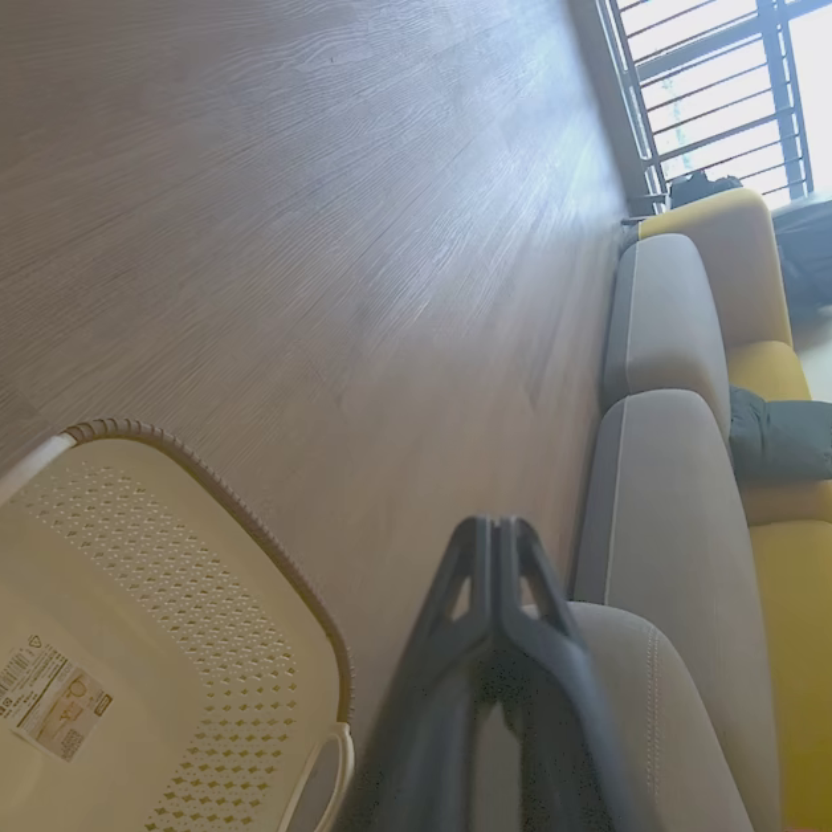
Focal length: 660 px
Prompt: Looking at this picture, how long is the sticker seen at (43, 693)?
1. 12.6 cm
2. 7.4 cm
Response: 2

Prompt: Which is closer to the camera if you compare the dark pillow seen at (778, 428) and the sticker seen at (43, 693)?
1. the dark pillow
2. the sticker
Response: 2

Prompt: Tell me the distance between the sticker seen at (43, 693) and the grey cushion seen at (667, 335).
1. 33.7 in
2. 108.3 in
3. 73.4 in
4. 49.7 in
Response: 3

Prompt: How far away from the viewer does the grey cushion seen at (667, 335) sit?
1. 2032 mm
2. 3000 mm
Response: 1

